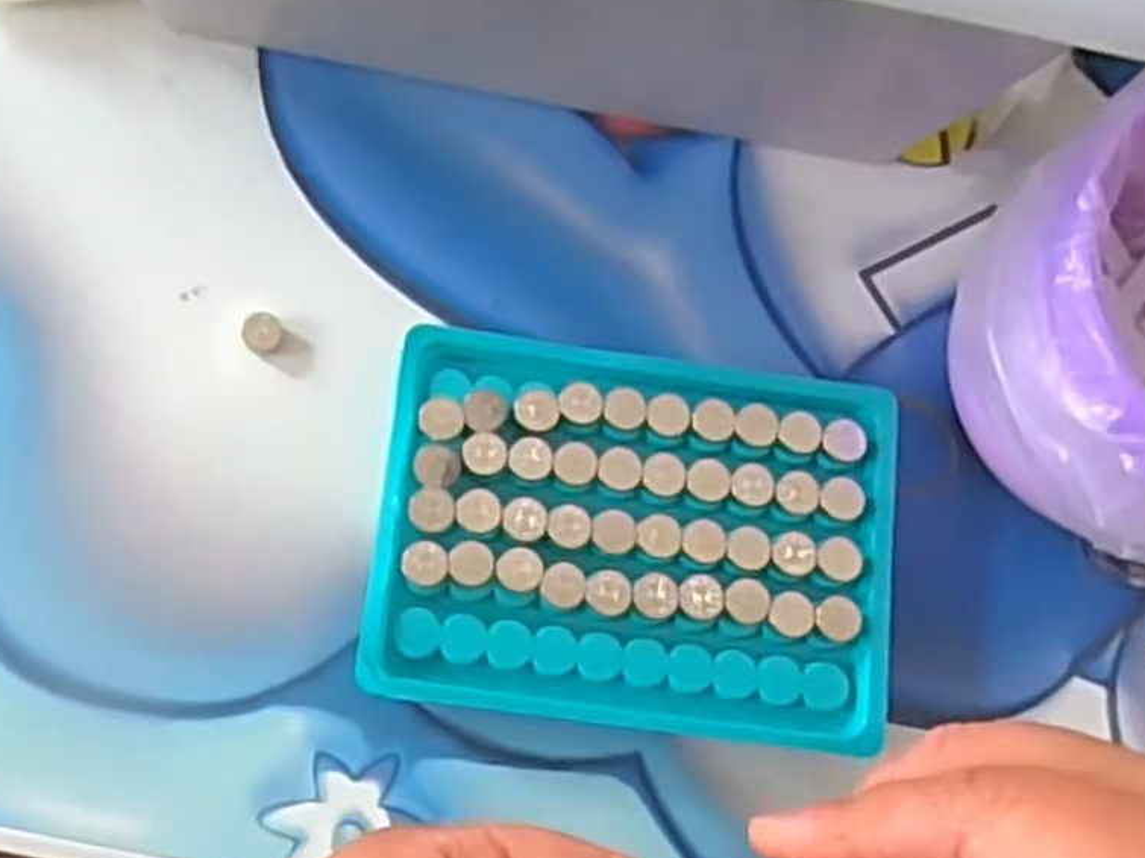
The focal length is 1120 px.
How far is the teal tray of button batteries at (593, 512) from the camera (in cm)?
29.4
